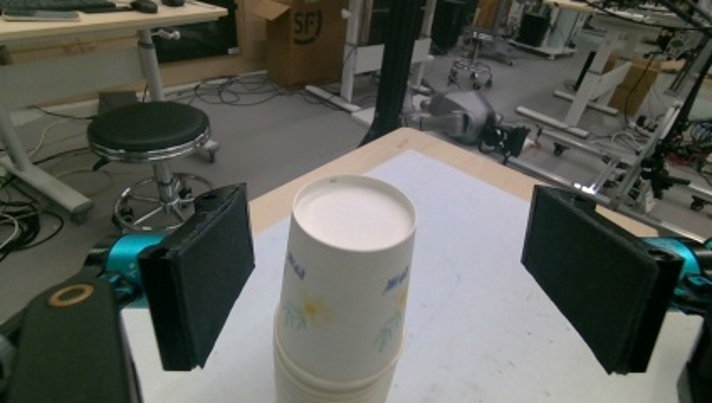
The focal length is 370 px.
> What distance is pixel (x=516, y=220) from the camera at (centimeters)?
The depth is 48.4 centimeters.
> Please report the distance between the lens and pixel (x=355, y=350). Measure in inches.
About 6.5 inches.
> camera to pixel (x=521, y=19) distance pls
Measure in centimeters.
432.1 centimeters from the camera.
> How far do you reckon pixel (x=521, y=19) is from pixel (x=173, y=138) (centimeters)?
Straight line: 461.1 centimeters.
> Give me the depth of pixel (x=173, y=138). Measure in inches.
The depth is 38.5 inches.
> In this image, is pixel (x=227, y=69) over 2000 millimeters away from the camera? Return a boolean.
True
